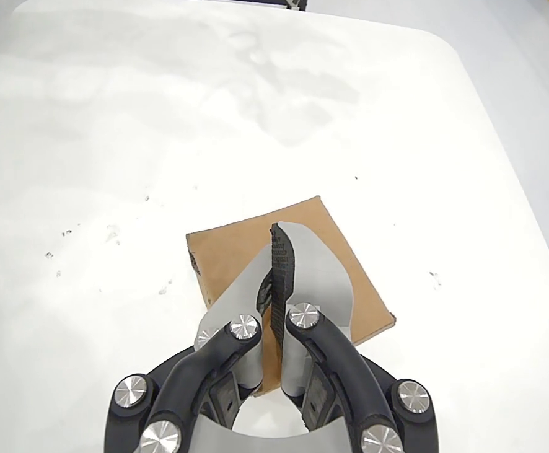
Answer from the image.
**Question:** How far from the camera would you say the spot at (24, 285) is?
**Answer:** about 0.210 metres

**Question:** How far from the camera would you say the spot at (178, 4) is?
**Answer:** about 0.395 metres

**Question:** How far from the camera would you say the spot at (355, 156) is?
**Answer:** about 0.304 metres

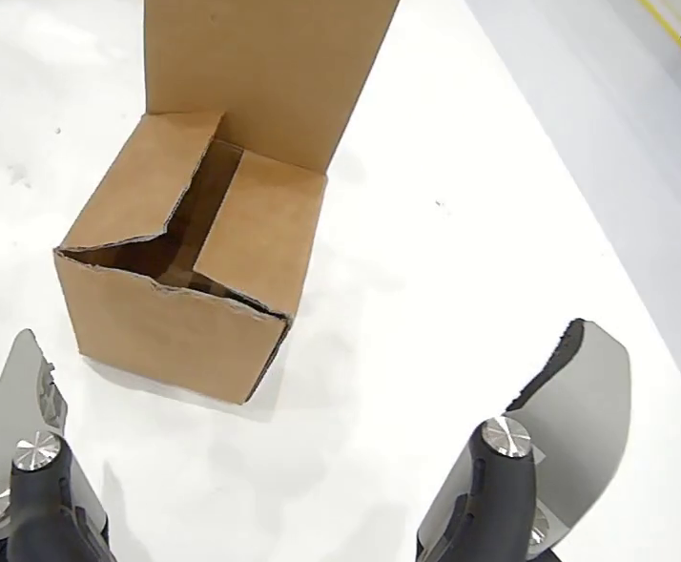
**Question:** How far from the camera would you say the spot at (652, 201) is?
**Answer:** about 1.718 metres

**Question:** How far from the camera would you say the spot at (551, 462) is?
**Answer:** about 0.078 metres

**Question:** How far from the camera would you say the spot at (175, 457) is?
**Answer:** about 0.197 metres

